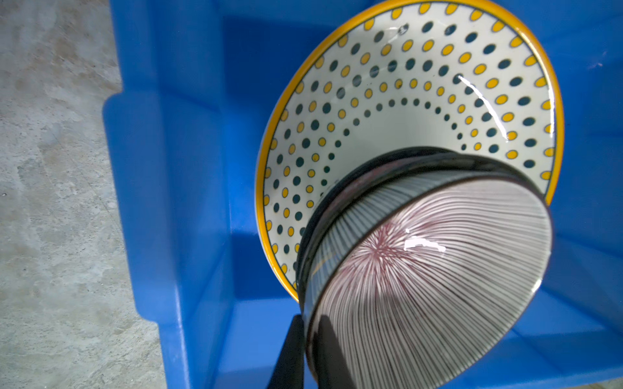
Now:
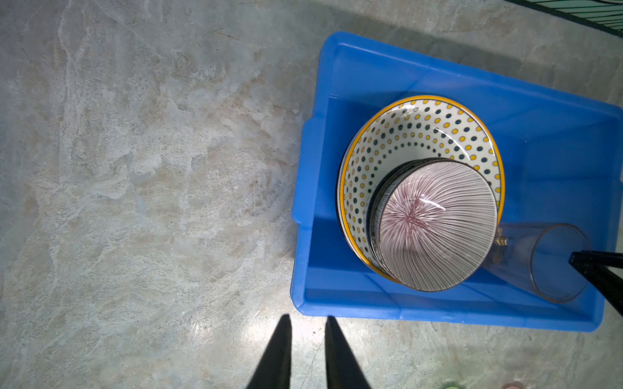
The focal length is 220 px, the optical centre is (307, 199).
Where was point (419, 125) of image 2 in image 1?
[410, 64]
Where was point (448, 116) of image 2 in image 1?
[470, 38]
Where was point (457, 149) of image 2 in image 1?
[479, 104]
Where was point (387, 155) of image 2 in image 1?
[352, 129]
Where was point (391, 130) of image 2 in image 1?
[357, 80]
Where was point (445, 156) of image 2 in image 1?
[458, 119]
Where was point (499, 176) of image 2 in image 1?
[554, 151]
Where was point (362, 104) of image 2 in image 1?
[307, 26]
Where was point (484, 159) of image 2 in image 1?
[528, 121]
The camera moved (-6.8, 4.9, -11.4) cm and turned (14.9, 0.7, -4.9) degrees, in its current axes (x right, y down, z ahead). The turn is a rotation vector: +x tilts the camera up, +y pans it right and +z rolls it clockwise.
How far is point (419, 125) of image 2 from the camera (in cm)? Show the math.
Same point in image 1: (410, 64)
Lens distortion: small, but non-square pixels can throw off triangulation
Depth by eye ≈ 26.9 cm
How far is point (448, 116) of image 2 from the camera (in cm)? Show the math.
Same point in image 1: (470, 38)
Lens distortion: small, but non-square pixels can throw off triangulation
Depth by eye ≈ 25.9 cm
